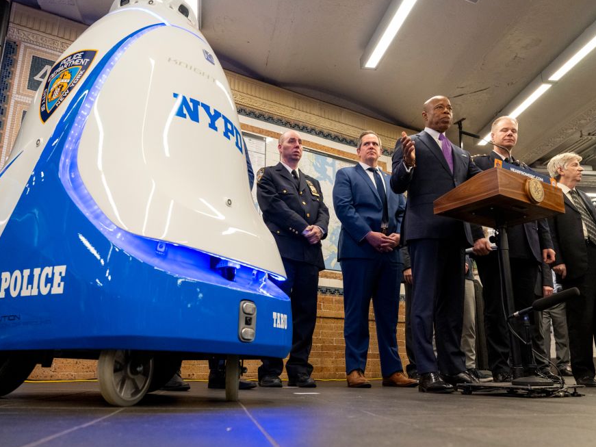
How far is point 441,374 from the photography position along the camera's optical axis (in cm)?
247

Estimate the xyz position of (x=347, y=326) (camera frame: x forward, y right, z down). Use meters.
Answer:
(2.98, 0.31, 0.65)

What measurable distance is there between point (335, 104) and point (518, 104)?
233cm

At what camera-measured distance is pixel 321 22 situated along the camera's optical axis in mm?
4788

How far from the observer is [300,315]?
3044mm

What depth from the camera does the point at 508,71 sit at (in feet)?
18.2

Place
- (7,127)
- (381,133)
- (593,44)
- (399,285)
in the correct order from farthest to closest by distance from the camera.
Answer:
1. (381,133)
2. (593,44)
3. (7,127)
4. (399,285)

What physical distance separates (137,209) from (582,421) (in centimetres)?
116

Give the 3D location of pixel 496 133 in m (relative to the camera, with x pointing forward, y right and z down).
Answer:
(3.12, 1.30, -0.59)

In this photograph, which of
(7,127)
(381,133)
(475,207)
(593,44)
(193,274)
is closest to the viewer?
(193,274)

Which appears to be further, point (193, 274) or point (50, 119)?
point (50, 119)

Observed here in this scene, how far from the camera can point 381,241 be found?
2911mm

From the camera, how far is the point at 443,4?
4545 millimetres

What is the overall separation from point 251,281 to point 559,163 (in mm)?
3327

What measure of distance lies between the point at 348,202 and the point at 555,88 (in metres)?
4.25

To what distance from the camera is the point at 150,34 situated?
1.65m

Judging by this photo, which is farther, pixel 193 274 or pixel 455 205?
pixel 455 205

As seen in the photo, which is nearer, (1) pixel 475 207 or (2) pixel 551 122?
(1) pixel 475 207

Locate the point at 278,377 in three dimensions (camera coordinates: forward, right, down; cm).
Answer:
(287, -12, 93)

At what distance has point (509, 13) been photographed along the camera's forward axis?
467 centimetres

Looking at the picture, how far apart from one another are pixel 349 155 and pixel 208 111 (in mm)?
4466

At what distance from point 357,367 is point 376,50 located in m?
3.47

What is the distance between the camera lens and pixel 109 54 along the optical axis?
1.56m
